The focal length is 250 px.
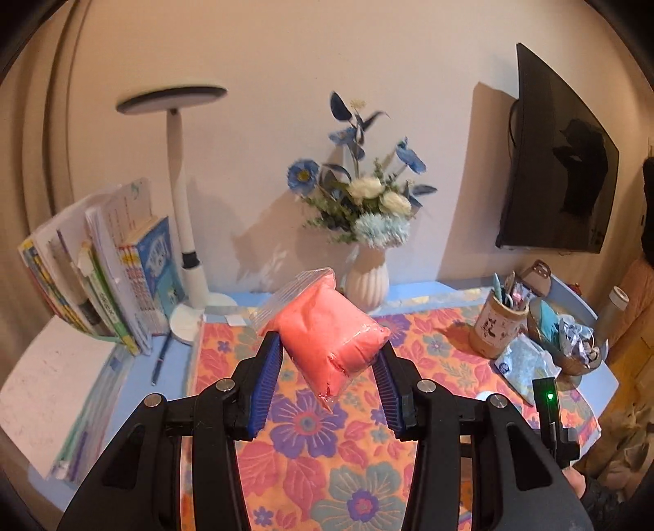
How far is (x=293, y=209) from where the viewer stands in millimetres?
500

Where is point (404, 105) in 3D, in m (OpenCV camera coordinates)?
(0.162, -0.340, 0.410)

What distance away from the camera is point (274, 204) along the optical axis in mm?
488

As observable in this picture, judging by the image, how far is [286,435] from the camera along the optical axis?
0.29m

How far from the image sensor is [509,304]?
1.222ft

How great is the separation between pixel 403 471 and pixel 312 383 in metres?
0.27

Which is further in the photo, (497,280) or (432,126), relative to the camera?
(432,126)

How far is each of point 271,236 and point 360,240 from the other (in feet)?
0.66

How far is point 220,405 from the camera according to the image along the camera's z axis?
0.06 metres

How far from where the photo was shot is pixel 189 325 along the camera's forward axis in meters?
0.45

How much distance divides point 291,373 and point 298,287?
0.28 m

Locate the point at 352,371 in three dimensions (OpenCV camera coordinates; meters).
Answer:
(0.014, 0.048, 0.114)

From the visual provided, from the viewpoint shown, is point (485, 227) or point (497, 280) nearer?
point (497, 280)

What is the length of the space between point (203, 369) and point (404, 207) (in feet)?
1.46

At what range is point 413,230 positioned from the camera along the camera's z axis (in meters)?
0.57

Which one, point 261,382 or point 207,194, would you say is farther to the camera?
point 207,194

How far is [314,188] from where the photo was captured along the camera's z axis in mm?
453
